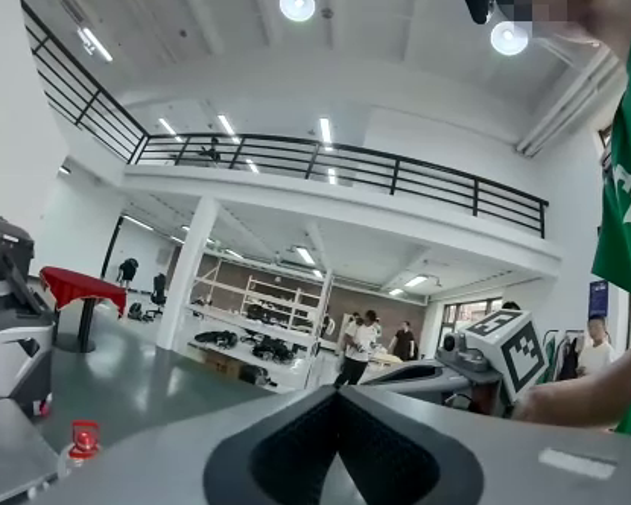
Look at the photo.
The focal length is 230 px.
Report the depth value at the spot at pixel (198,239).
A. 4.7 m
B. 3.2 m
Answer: B
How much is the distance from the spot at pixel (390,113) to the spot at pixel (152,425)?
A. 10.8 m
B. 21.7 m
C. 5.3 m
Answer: C
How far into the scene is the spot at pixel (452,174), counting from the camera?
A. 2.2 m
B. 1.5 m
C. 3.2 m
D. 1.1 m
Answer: C
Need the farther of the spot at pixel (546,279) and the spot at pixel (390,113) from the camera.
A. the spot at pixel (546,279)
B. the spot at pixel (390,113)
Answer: B
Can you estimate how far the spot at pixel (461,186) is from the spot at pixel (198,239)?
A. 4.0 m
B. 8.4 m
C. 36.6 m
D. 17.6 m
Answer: A
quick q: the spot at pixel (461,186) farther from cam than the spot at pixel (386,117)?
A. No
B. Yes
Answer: A
